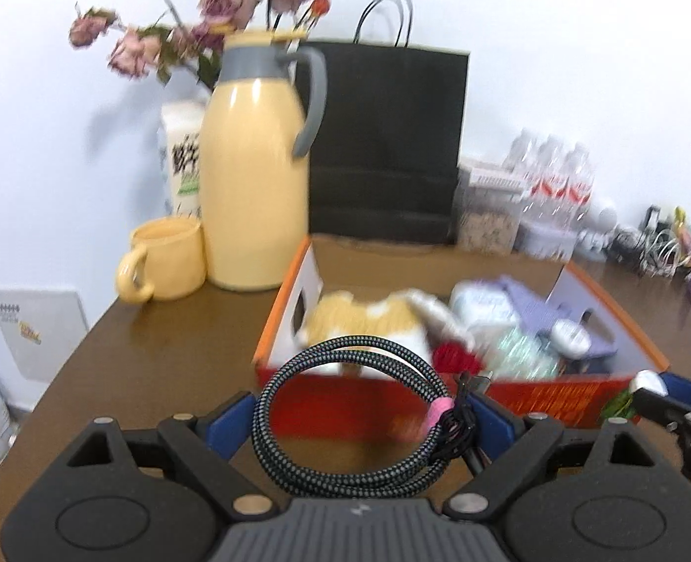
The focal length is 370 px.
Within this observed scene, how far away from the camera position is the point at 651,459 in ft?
0.19

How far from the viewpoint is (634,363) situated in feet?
0.84

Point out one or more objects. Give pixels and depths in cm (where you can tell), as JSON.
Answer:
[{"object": "plush toy", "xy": [364, 320], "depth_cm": 30.2}, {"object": "coiled braided cable", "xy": [352, 416]}]

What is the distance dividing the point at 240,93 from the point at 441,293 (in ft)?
1.10

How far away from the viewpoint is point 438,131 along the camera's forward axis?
506mm

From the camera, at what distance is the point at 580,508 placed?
0.152 ft

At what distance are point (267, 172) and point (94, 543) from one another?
39.5 cm

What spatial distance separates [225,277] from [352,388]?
281mm

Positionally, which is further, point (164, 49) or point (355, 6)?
point (355, 6)

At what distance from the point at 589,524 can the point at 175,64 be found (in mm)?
583

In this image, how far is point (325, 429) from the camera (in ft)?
0.79

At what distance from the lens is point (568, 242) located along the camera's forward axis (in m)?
0.56

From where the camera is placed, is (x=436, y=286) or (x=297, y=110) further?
(x=436, y=286)

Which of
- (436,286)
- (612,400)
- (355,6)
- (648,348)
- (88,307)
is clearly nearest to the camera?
(612,400)

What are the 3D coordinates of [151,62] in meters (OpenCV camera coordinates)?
(-0.254, -0.289, 0.370)

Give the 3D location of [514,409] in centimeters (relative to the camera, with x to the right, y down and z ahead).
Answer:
(11.7, 8.7, 22.4)

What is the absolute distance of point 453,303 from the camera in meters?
0.38

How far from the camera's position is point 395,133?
0.51 m
